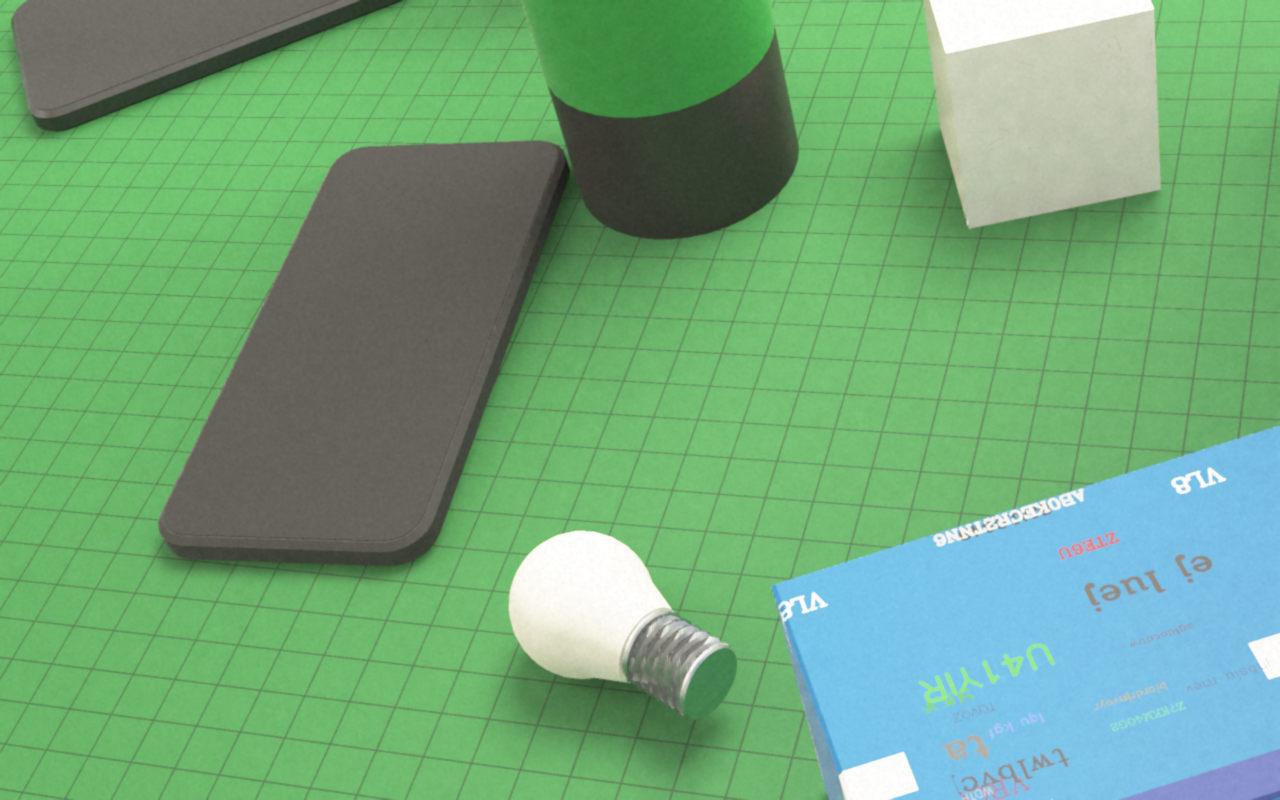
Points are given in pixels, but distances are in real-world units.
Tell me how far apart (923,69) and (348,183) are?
0.160 metres

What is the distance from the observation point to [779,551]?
42.5 cm

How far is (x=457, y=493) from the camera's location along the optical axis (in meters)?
0.459

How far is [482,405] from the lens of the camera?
47.3 centimetres

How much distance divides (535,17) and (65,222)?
6.94 inches

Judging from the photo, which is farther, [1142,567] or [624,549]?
[624,549]

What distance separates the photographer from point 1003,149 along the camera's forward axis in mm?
468

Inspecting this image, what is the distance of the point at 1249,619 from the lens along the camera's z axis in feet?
1.016

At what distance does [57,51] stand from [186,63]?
0.165 feet

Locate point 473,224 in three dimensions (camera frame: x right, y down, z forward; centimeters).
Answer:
(-4.4, -4.6, 51.5)

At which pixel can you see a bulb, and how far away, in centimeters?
[614, 624], 39.0 centimeters

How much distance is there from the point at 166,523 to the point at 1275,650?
0.262m

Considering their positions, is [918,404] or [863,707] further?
[918,404]

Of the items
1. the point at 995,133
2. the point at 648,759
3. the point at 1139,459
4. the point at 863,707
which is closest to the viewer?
the point at 863,707

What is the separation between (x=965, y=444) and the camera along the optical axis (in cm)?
43.5

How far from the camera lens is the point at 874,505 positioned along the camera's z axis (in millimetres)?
429

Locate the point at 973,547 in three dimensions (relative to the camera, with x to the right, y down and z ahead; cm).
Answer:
(5.6, 2.5, 33.2)

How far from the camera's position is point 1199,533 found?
12.74 inches
